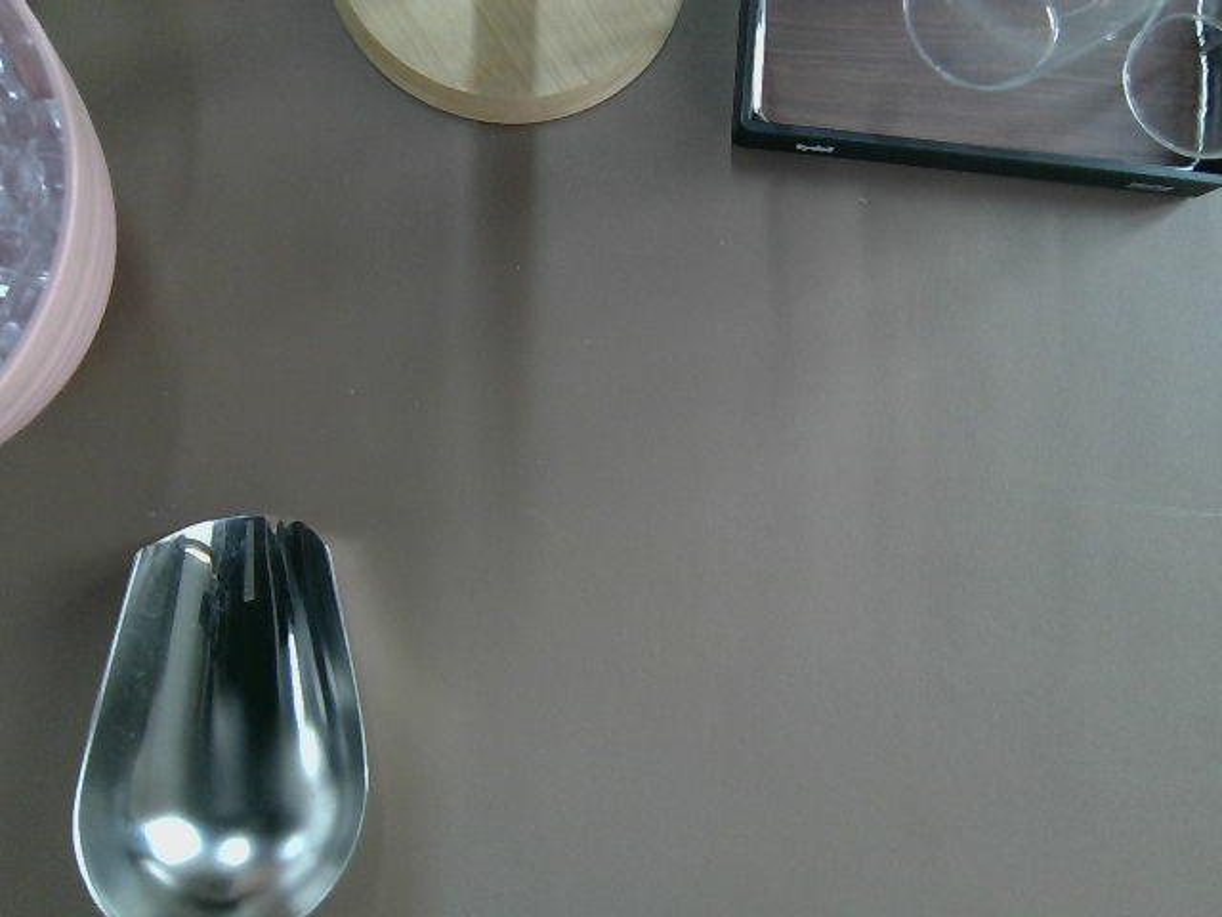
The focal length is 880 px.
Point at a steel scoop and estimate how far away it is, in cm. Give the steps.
Location: (222, 784)
Opposite edges: (94, 716), (359, 716)
Size in pixels = 359 − 94 = 265 px
Physical size ≈ 8.8 cm
Distance = focal length × physical size ÷ size in pixels = 880 × 8.8 ÷ 265 = 29.2 cm
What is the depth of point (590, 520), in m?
0.349
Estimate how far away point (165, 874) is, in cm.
29.5
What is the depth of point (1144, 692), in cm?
35.9
